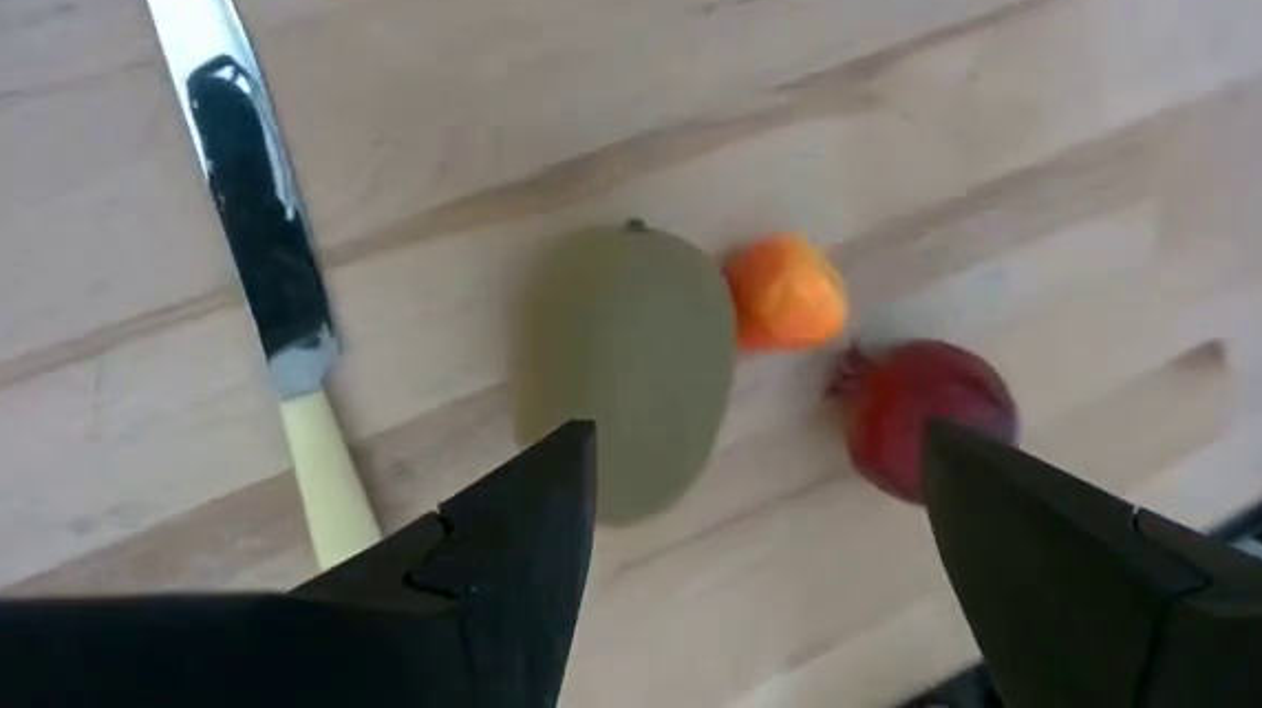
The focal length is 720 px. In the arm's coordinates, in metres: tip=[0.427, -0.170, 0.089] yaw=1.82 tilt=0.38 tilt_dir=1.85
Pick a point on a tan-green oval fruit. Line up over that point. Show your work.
Tan-green oval fruit: pixel (623, 358)
Going straight down, the gripper lands at: (661, 347)
Gap right in the image ≈ -0.009 m
Gap up in the image ≈ -0.002 m
Image right, in the arm's axes = (cos(yaw), sin(yaw)) = (cos(1.82), sin(1.82)) = (-0.247, 0.969)
Image up, in the arm's axes = (-sin(yaw), cos(yaw)) = (-0.969, -0.247)
Move = gap right × image right + gap up × image up = -0.009 × (-0.247, 0.969) + (-0.002) × (-0.969, -0.247) = (0.004, -0.008) m
Target = tip + move = (0.427, -0.170) + (0.004, -0.008) = (0.431, -0.178) m
Length of the move = √(0.004² + (-0.008)²) = 0.009 m
Lined up before moving (within 0.02 m)? 0.009 < 0.02, so yes
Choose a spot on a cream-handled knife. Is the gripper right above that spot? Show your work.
Cream-handled knife: pixel (206, 45)
Going straight down, the gripper lands at: (661, 347)
Gap right in the image ≈ -0.080 m
Gap up in the image ≈ 0.060 m
Image right, in the arm's axes = (cos(yaw), sin(yaw)) = (cos(1.82), sin(1.82)) = (-0.247, 0.969)
Image up, in the arm's axes = (-sin(yaw), cos(yaw)) = (-0.969, -0.247)
Move = gap right × image right + gap up × image up = -0.080 × (-0.247, 0.969) + 0.060 × (-0.969, -0.247) = (-0.038, -0.092) m
Target = tip + move = (0.427, -0.170) + (-0.038, -0.092) = (0.389, -0.262) m
Length of the move = √((-0.038)² + (-0.092)²) = 0.100 m
Lined up (within 0.02 m)? 0.100 ≥ 0.02, so no
